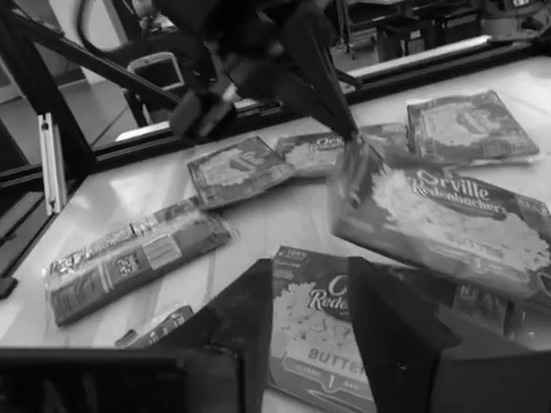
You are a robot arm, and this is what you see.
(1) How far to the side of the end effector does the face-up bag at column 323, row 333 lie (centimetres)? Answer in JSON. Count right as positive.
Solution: {"right_cm": 1.9}
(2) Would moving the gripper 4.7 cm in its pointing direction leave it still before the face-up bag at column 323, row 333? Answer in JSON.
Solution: {"answer": true}
